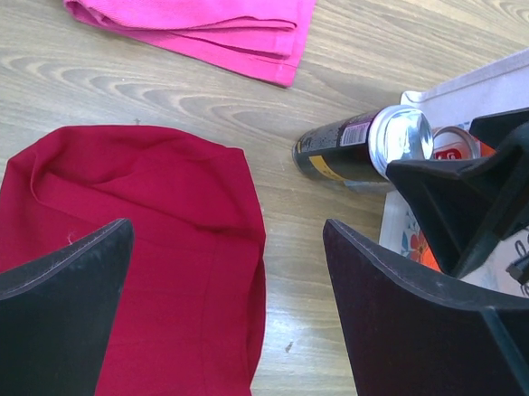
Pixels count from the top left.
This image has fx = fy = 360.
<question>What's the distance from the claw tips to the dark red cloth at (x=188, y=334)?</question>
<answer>8.0 in</answer>
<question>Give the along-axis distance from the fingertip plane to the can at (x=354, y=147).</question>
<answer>4.5 in</answer>
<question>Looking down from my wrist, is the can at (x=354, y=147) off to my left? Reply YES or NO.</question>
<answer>NO</answer>
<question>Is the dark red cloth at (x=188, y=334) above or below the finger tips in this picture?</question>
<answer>below</answer>
